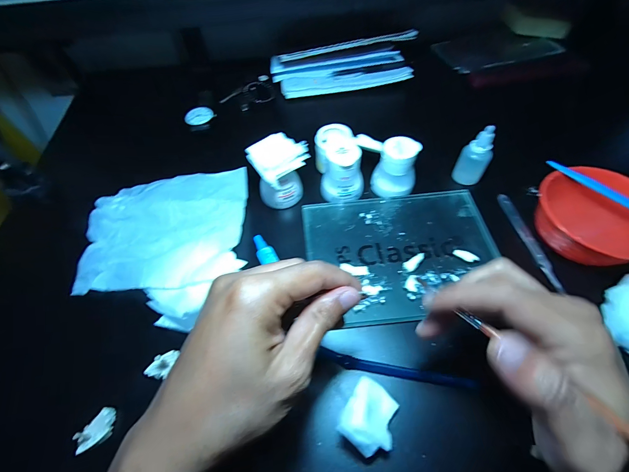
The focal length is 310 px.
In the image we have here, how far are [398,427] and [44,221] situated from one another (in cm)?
51.6

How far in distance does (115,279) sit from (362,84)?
454 millimetres

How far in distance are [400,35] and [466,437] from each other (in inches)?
20.60

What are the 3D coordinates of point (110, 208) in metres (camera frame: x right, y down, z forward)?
(-0.243, -0.033, 0.365)

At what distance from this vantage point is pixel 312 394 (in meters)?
0.271

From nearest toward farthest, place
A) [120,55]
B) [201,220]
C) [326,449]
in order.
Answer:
1. [326,449]
2. [201,220]
3. [120,55]

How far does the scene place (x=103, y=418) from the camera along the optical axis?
0.250 metres

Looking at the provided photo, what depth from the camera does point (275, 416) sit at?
15.7 centimetres

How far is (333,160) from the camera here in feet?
1.103

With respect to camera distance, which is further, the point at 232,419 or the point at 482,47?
the point at 482,47

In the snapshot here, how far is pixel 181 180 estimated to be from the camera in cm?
39.6

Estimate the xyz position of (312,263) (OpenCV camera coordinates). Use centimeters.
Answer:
(-0.1, 1.6, 18.2)

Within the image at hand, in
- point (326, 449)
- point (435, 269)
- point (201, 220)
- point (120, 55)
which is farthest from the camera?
point (120, 55)

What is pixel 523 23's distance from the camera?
566mm

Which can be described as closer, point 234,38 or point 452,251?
point 452,251

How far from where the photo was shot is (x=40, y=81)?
545mm

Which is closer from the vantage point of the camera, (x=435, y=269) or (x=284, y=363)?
(x=284, y=363)

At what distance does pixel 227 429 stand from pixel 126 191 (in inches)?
13.79

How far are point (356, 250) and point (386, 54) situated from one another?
37.3 centimetres

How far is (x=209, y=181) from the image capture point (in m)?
0.395

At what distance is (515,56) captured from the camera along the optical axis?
1.778 ft

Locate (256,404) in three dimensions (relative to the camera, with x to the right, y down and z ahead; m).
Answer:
(-0.028, 0.082, 0.149)

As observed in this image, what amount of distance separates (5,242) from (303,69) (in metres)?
0.488
